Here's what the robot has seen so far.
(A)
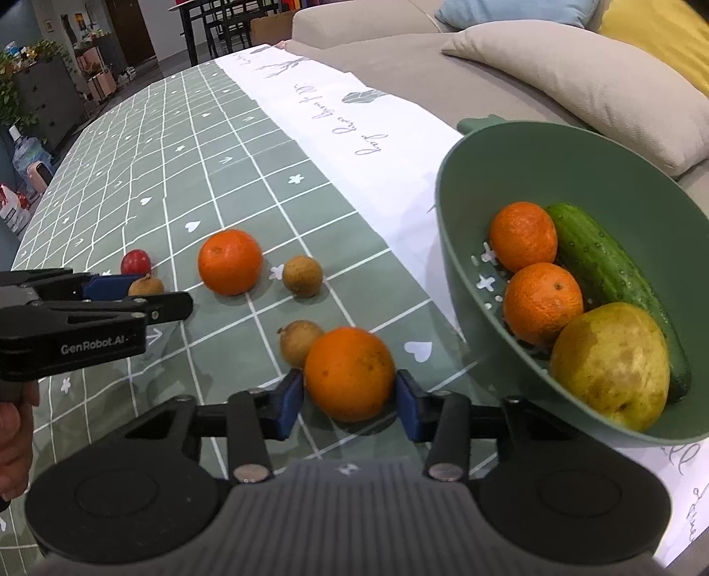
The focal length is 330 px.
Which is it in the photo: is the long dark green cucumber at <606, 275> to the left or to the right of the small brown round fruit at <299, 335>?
right

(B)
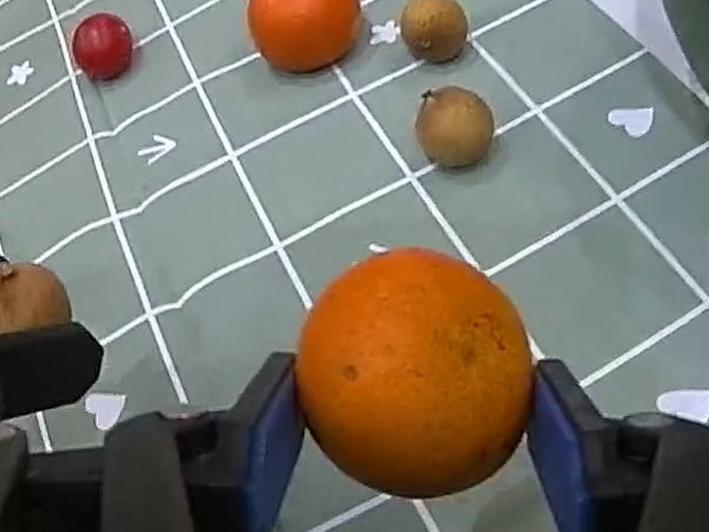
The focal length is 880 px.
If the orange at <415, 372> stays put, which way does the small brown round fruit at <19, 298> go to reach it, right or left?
right

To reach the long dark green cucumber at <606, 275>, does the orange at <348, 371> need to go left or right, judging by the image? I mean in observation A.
right

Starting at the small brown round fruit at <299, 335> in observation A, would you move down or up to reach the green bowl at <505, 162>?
up

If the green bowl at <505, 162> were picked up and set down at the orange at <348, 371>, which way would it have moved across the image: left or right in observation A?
left

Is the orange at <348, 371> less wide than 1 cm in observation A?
no

